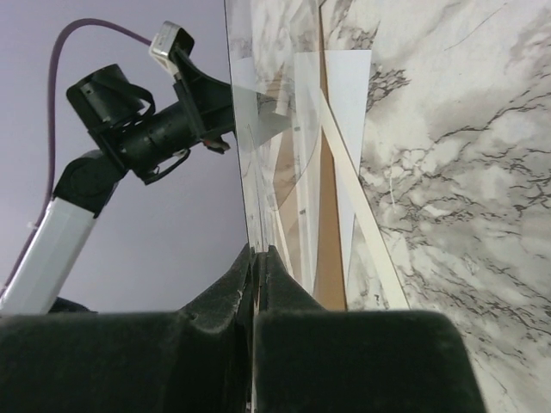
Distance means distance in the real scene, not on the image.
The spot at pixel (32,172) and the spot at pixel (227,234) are 438 mm apart.
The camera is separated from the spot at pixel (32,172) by 704 mm.
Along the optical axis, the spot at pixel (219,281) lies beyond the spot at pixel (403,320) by 66 mm.
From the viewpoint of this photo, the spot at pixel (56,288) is 441 mm away.
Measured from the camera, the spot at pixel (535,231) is 140 mm away.
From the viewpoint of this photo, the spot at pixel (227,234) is 828 mm away.
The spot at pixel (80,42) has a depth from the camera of 675 mm.
